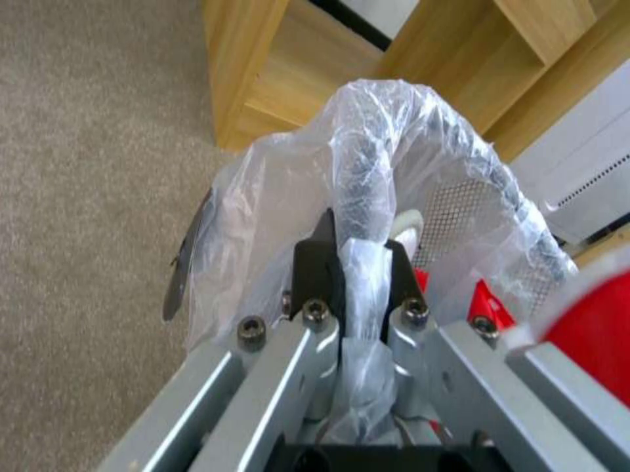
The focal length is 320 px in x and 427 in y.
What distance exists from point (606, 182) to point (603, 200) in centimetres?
12.3

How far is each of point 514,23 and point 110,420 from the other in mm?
756

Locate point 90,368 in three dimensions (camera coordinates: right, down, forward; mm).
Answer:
(-249, 110, 344)

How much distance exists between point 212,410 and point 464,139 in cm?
16.3

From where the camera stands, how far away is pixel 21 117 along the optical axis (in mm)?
408

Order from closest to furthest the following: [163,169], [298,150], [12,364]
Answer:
[298,150]
[12,364]
[163,169]

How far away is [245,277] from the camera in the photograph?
0.522 feet

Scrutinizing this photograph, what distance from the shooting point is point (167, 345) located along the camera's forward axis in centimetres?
39.7

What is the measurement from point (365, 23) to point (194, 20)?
0.737m

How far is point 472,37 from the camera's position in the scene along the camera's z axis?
0.783 meters

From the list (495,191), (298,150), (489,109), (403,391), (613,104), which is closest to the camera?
(403,391)

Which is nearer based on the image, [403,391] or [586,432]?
[586,432]

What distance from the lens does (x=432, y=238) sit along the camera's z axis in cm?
21.8

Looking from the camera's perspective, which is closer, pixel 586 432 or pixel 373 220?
pixel 586 432

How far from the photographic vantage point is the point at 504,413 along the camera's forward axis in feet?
0.206

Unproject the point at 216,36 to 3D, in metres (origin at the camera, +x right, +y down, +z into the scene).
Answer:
(-0.193, -0.293, 0.616)

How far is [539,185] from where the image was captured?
1401mm

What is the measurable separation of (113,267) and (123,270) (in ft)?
0.037

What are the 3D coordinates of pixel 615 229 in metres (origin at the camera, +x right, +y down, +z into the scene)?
(1.428, -0.024, 1.496)

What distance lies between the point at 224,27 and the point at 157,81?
0.470 feet

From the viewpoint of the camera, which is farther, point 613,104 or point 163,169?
point 613,104

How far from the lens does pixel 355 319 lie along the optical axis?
3.93 inches

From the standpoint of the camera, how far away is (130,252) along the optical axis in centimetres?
41.7
